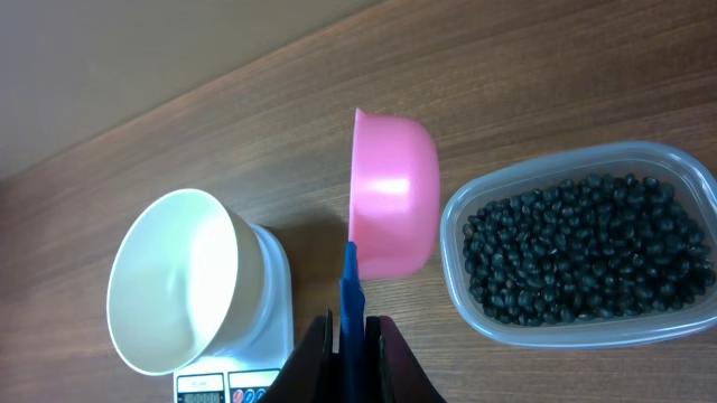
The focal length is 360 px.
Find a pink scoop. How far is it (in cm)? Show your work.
Pixel: (394, 202)
Opposite edges: (391, 277), (398, 118)
Size in the image = √((398 − 391)² + (277 − 118)²) = 159 px
Physical size ≈ 6.1 cm
Distance from the camera = focal length × physical size ÷ size in the image = 360 × 6.1 ÷ 159 = 13.8 cm
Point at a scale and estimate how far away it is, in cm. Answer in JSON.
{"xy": [230, 375], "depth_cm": 36.6}
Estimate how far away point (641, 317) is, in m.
0.219
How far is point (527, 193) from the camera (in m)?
0.265
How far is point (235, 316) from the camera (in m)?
0.304
